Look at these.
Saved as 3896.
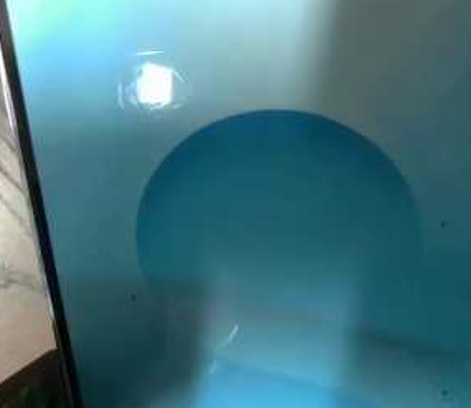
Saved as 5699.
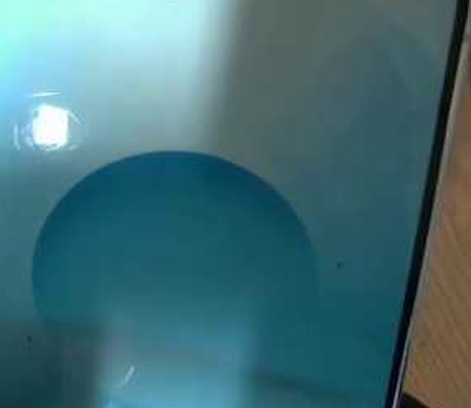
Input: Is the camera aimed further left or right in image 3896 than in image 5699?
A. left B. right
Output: A. left
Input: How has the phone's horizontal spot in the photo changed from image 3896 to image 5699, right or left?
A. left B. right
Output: A. left
